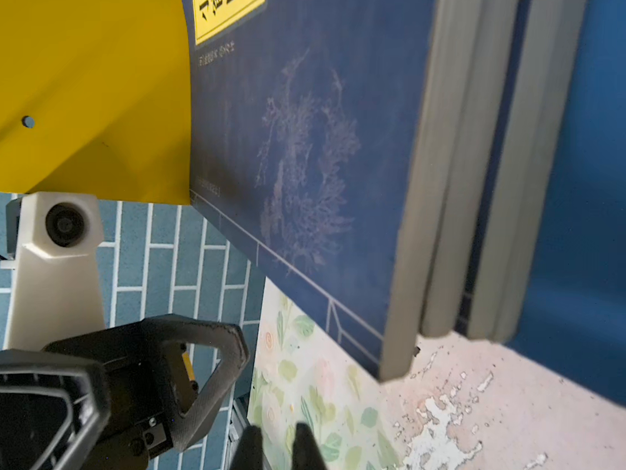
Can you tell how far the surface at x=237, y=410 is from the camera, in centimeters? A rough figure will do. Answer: 63
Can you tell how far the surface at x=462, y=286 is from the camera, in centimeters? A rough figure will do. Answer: 9
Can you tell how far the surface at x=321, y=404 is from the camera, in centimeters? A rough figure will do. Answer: 42
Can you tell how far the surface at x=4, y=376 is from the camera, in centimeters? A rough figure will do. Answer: 12
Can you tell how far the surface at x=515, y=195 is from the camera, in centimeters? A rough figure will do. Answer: 9
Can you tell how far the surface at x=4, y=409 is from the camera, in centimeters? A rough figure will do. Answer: 12
